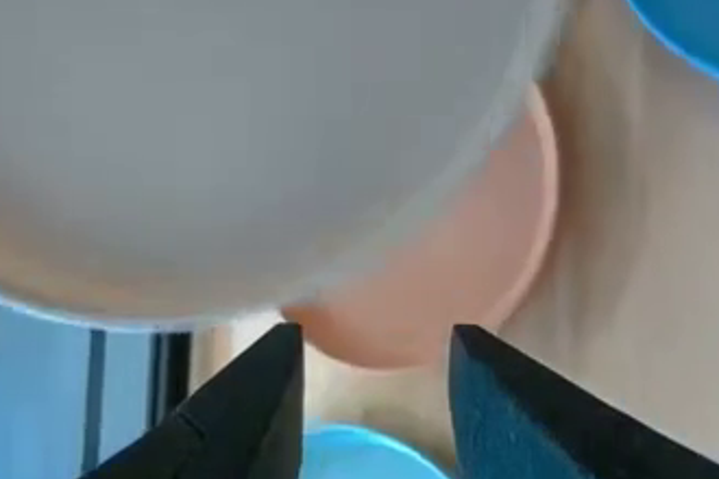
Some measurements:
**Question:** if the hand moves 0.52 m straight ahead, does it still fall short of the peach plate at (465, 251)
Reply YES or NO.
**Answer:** NO

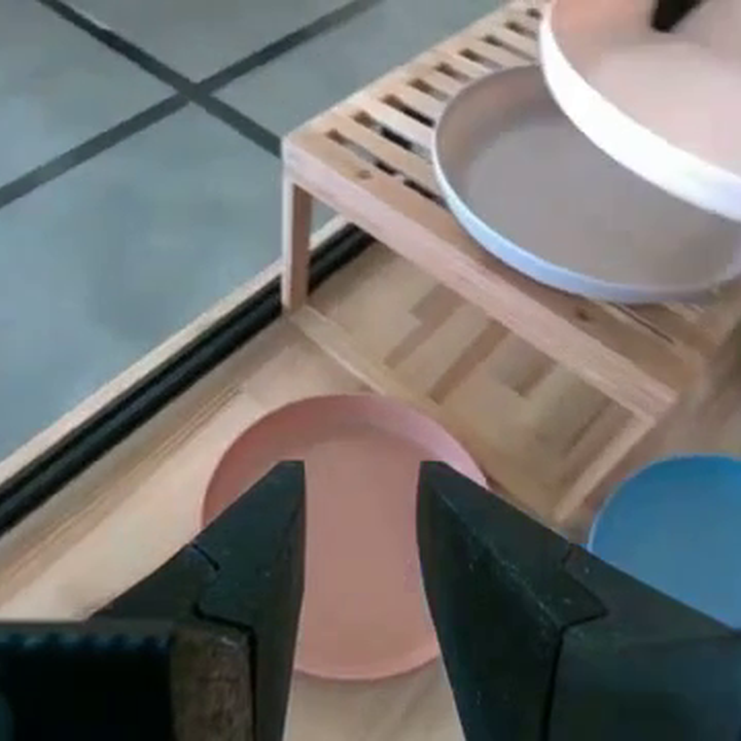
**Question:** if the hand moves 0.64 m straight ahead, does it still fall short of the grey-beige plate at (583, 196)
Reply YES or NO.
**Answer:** NO

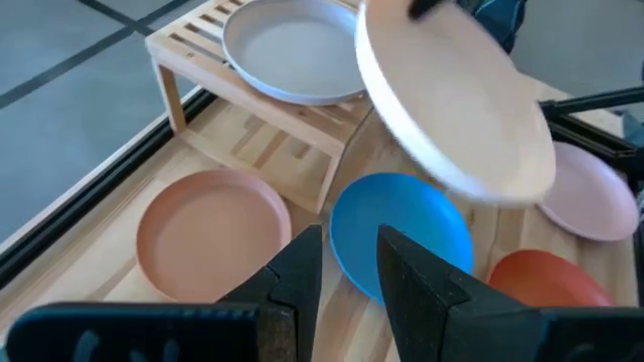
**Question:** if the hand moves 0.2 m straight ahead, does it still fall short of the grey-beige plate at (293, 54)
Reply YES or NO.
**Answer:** YES

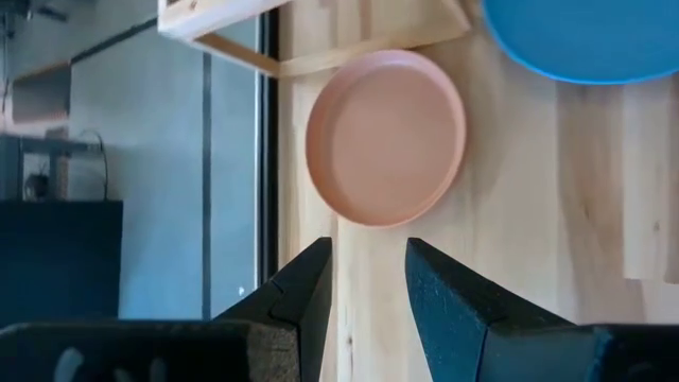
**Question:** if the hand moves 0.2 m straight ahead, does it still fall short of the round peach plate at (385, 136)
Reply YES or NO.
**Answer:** YES

